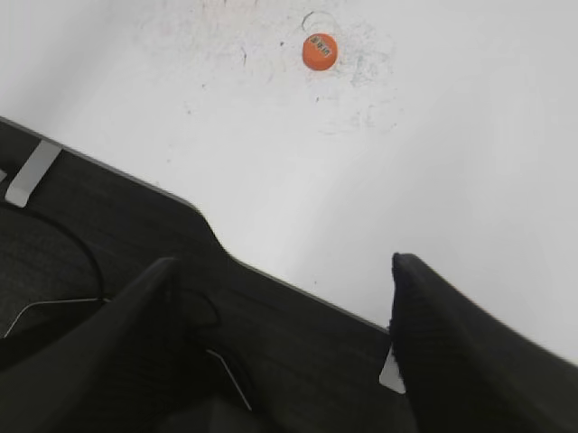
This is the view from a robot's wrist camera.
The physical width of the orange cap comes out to 1.1 inches.
